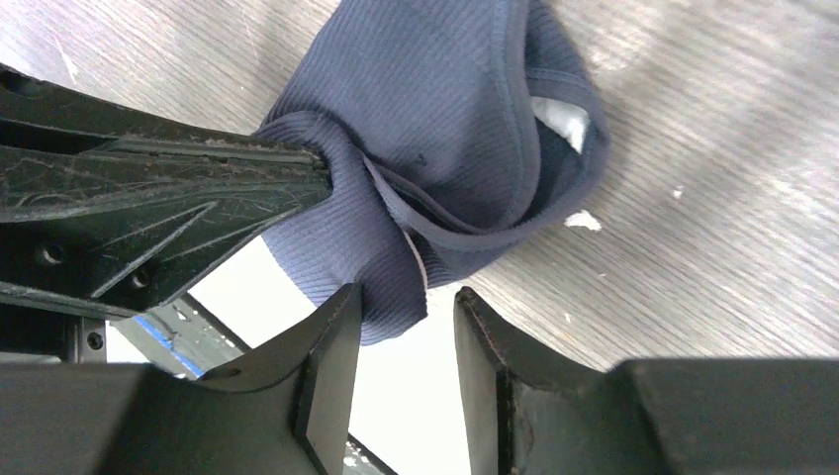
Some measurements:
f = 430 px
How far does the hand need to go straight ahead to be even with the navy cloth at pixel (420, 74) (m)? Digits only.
0.037

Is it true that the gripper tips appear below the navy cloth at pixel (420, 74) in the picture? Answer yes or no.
Yes

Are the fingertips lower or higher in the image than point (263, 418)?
Higher

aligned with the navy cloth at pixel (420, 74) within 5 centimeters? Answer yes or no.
No

